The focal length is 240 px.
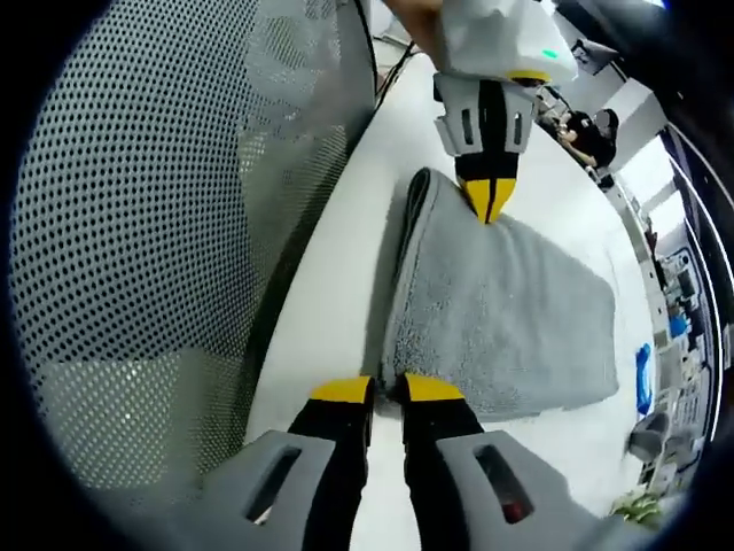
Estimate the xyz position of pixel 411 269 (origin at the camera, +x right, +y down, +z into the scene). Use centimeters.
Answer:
(1.7, 0.1, 13.9)

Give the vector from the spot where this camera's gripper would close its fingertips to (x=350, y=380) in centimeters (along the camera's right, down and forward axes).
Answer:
(-2.5, -0.6, -3.1)

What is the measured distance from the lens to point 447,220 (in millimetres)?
169

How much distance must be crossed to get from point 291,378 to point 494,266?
161mm

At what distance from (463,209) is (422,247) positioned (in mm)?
64

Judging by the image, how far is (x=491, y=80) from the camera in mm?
124

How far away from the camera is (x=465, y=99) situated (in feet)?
0.429

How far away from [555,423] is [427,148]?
1.004 feet

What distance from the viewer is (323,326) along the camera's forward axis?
0.125 m

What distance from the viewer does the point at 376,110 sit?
0.240m

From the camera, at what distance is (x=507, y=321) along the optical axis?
0.519ft

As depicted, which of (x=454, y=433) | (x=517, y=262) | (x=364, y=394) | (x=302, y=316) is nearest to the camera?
(x=454, y=433)

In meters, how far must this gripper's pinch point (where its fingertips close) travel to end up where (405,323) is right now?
0.025

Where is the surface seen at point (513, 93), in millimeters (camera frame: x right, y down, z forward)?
(99, -129, 126)

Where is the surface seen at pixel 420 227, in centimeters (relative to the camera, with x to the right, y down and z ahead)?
(2.5, -2.4, 15.0)

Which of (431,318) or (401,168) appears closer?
(431,318)

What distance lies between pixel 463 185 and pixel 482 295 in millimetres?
87

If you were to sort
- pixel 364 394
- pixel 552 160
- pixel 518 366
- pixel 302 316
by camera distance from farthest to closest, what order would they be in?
pixel 552 160 → pixel 518 366 → pixel 302 316 → pixel 364 394

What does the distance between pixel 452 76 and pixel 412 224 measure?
0.355 ft

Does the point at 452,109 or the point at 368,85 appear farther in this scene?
the point at 368,85

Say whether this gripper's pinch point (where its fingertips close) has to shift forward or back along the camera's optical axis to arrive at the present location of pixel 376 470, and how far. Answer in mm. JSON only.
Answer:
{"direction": "back", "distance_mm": 30}

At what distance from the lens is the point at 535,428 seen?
0.451 ft

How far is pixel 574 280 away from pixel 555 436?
0.176m

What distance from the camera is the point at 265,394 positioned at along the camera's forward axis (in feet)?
0.326

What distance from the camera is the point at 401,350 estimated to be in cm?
12.5

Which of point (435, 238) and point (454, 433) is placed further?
point (435, 238)

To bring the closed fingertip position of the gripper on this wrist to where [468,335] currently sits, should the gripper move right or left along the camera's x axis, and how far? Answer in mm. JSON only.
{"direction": "right", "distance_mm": 43}
